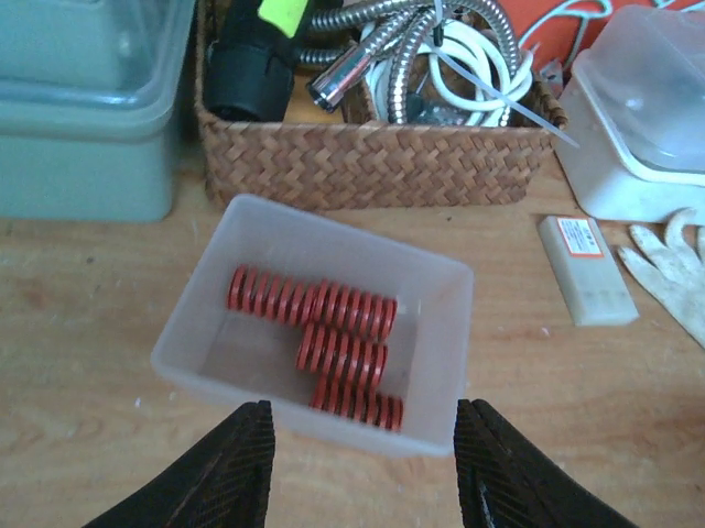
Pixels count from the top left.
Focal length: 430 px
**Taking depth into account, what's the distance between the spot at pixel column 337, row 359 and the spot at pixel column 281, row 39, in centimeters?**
About 19.5 centimeters.

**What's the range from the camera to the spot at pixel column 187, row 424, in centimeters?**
Maybe 24.2 centimeters.

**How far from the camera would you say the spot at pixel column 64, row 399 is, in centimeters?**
It's 23.4 centimeters away.

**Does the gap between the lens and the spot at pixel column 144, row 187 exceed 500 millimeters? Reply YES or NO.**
NO

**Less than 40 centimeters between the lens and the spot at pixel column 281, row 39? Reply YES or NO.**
YES

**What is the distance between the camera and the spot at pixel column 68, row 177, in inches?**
9.5 inches or so.

